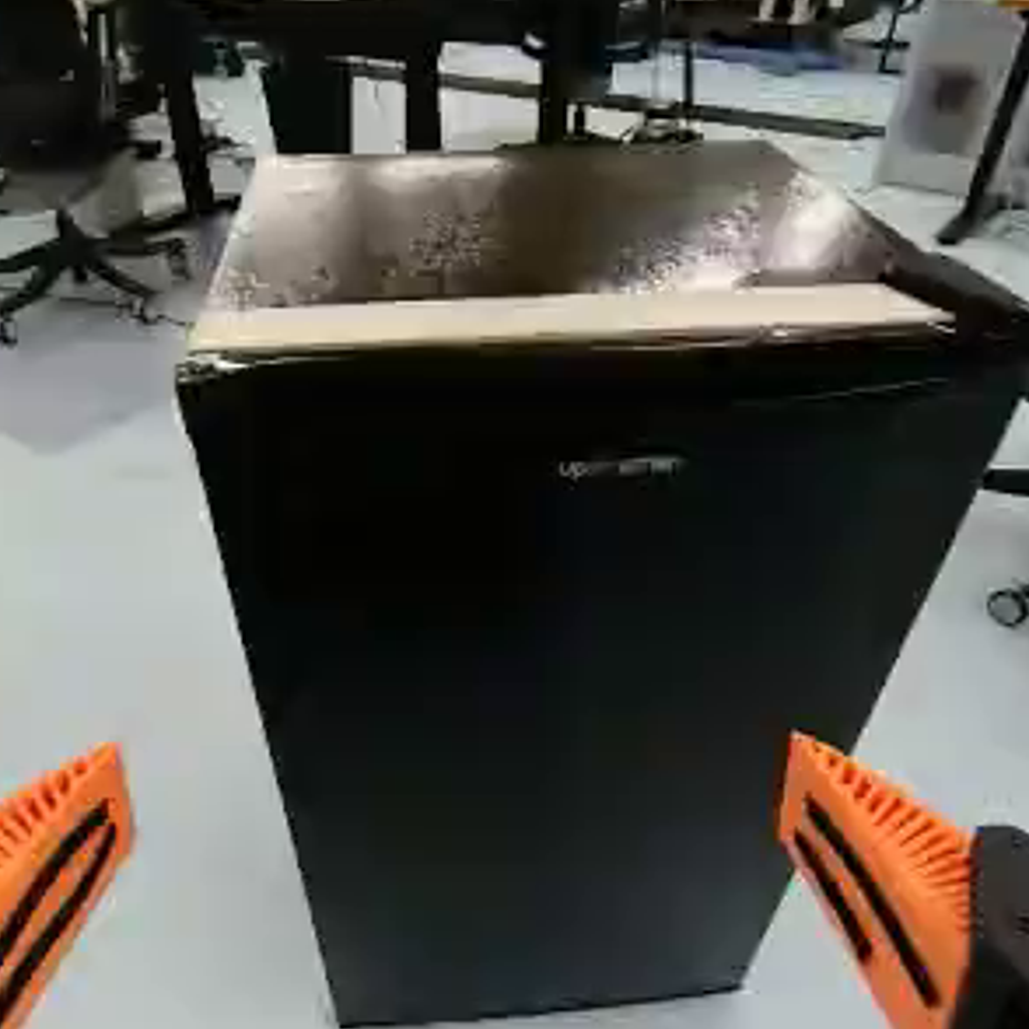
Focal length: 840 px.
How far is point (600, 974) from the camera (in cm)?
88.1
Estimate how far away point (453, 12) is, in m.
1.876
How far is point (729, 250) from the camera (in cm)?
55.2
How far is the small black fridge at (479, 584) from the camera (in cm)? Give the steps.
Physical span: about 45.5 cm
Edge pixels: (230, 595), (940, 566)
Span in the image = sqrt((940 - 230)^2 + (595 - 566)^2) = 711 px
Distance = focal length * physical span / span in the image = 840 * 45.5 / 711 = 53.8 cm
